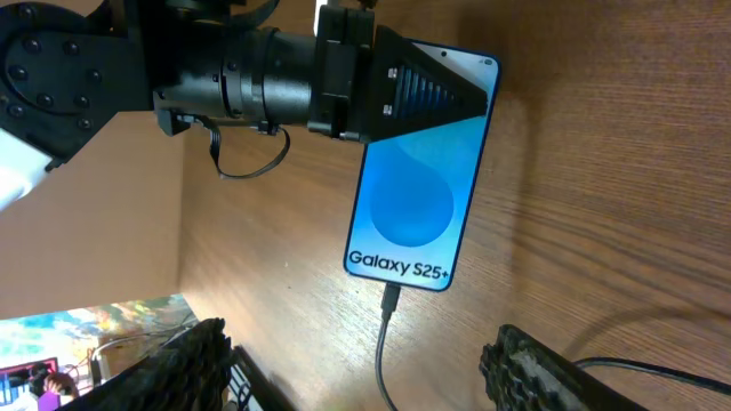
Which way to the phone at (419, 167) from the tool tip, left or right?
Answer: That's right.
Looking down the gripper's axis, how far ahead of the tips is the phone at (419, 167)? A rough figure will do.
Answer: 16 cm.
